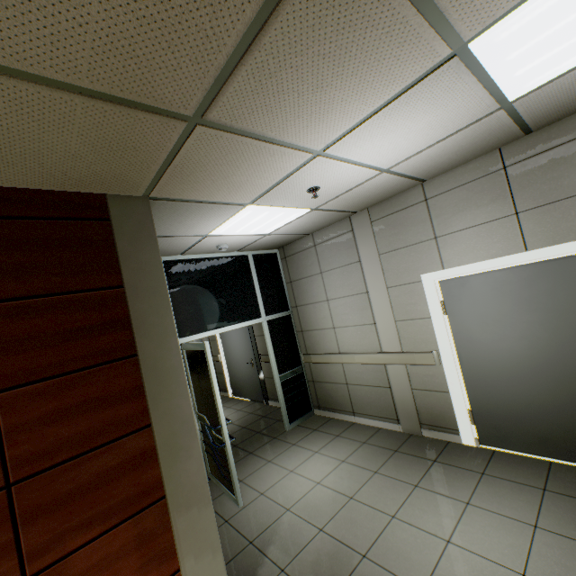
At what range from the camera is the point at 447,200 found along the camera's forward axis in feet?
11.2

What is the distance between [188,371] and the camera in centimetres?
420

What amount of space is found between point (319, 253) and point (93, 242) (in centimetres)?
352

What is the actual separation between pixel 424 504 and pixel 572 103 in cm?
379

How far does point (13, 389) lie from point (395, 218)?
4064 mm

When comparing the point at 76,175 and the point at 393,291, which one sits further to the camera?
the point at 393,291

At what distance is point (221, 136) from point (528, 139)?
3.00m

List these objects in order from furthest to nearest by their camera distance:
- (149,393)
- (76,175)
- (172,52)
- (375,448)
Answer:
1. (375,448)
2. (149,393)
3. (76,175)
4. (172,52)

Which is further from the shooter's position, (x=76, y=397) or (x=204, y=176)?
(x=204, y=176)

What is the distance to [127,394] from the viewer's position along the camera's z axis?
1978mm

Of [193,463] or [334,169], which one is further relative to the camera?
[334,169]

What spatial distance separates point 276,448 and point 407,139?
4522 mm

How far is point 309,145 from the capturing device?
2.06 meters

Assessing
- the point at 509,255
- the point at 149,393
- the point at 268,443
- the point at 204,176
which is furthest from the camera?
the point at 268,443

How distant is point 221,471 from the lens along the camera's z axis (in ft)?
12.2

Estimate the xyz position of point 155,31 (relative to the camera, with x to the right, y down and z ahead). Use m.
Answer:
(-0.48, -0.93, 1.04)

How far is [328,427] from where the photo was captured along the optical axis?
491 cm

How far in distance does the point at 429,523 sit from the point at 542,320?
223 centimetres

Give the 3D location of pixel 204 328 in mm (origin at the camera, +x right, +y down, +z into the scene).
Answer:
(-1297, 638, 4488)

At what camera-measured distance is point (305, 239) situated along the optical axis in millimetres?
5160

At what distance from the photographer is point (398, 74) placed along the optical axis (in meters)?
1.54

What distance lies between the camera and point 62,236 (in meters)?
1.90

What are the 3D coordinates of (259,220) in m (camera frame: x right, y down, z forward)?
(-0.35, -0.83, 3.58)
